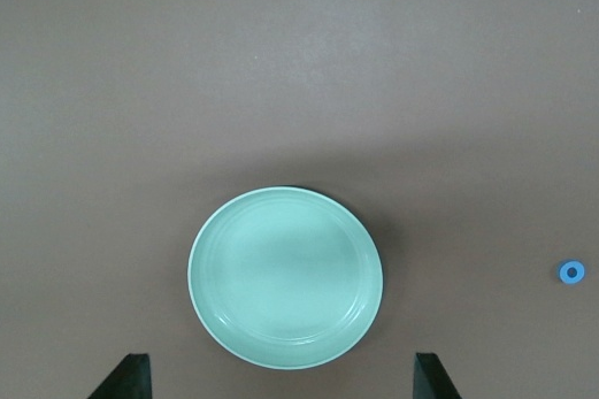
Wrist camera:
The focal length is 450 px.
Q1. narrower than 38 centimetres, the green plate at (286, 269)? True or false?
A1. true

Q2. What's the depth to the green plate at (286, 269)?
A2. 0.474 metres

